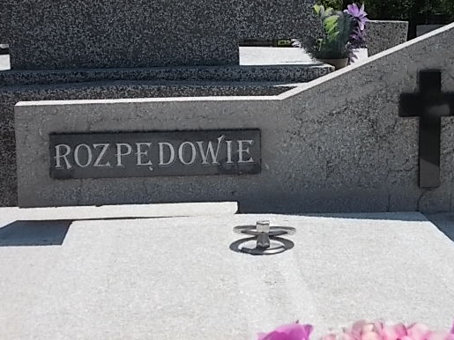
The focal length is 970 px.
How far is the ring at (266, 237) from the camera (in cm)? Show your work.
Opposite edges: (234, 232), (292, 241)
Real size ≈ 11.9 cm
Size in pixels = √((292 - 234)² + (241 - 232)²) = 59 px
Distance from the camera = focal length · real size / size in pixels = 970 · 11.9 / 59 = 195.6 cm
